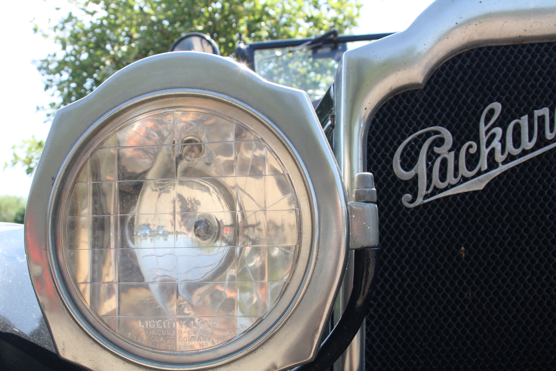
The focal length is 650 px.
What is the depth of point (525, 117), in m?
0.685
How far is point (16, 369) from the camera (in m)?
0.650
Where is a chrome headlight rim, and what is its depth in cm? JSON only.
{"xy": [324, 232], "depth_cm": 56.3}
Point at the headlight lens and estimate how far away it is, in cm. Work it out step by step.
Location: (181, 228)
Edge pixels: (171, 352), (188, 102)
Size in the image = √((188 - 171)² + (352 - 102)²) = 251 px
Real size ≈ 22.8 cm
Distance = focal length · real size / size in the image = 650 · 22.8 / 251 = 59.0 cm
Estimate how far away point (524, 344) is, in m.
0.711
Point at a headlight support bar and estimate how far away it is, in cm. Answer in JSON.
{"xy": [336, 335], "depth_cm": 62.4}
